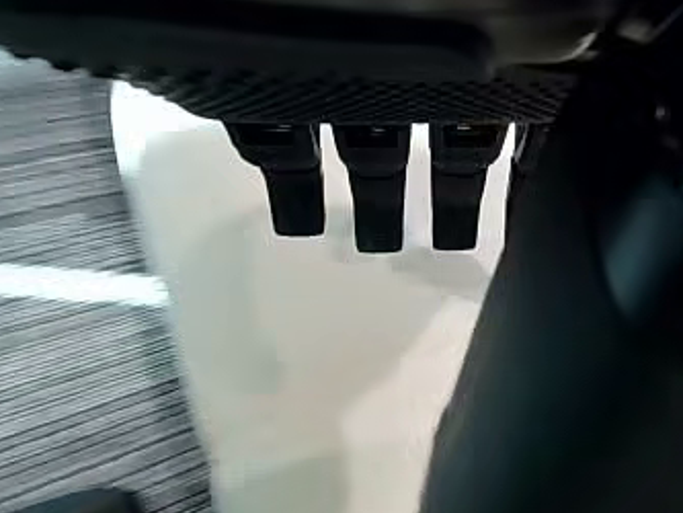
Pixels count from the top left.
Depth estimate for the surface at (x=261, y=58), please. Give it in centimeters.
about 7.0 centimeters

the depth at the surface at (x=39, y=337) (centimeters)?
about 61.1 centimeters

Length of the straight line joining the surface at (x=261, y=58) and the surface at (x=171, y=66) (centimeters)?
about 1.1 centimeters

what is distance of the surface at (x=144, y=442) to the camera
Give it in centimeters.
about 56.9 centimeters

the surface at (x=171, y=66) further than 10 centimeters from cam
no

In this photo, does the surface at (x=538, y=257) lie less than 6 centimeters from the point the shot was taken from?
no

